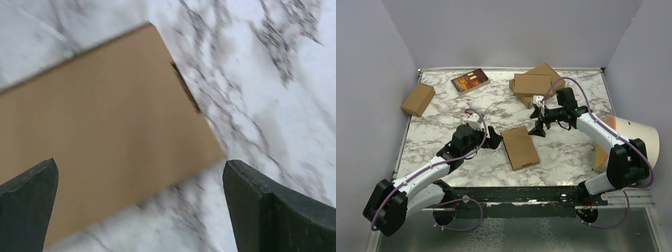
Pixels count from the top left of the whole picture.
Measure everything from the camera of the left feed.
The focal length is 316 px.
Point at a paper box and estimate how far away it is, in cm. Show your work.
Location: (89, 126)
Opposite edges: (45, 71), (116, 212)
Size in the image = √((116 − 45)² + (212 − 71)²) = 158 px
True size ≈ 13.3 cm
Depth = focal length × true size / size in the image = 316 × 13.3 / 158 = 26.6 cm
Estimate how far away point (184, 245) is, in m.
0.270
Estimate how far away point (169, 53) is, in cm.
26.9
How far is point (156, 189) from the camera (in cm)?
24.8
